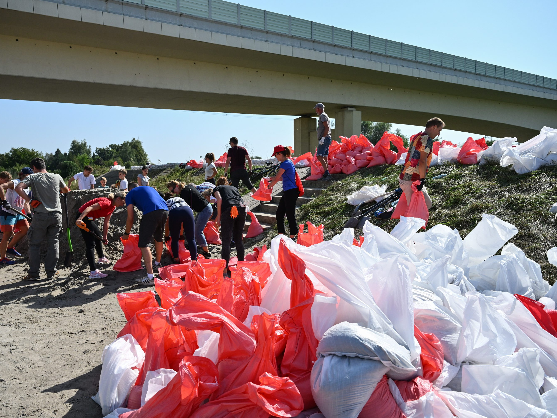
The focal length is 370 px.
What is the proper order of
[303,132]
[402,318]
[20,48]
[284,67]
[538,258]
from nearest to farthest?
[402,318] → [538,258] → [20,48] → [284,67] → [303,132]

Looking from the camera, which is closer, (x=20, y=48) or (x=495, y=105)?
(x=20, y=48)

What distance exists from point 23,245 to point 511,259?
739cm

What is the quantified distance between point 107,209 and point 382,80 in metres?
14.4

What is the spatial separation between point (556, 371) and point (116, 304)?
3764 millimetres

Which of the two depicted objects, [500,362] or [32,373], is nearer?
[500,362]

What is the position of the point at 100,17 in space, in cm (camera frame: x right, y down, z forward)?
(-457, -492, 948)

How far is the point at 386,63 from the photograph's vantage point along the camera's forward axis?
15181 millimetres

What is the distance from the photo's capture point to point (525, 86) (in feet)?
64.7

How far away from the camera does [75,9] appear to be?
9.17m

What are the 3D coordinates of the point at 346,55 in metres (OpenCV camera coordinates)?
(2.55, -5.79, 14.19)

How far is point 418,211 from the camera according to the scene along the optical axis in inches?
167

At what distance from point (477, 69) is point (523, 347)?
1918cm

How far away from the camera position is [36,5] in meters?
8.67

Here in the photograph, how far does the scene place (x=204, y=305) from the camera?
6.26 feet

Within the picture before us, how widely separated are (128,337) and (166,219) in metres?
2.66

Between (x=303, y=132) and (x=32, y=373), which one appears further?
(x=303, y=132)

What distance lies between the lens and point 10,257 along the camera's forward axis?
6197 mm

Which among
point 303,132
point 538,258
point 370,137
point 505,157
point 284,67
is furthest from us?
point 370,137

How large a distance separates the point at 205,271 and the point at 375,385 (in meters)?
1.51

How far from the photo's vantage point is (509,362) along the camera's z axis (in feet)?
6.05

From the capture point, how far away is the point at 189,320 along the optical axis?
1820 millimetres

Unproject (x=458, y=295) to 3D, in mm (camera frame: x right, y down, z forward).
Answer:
(1080, 518, 2288)
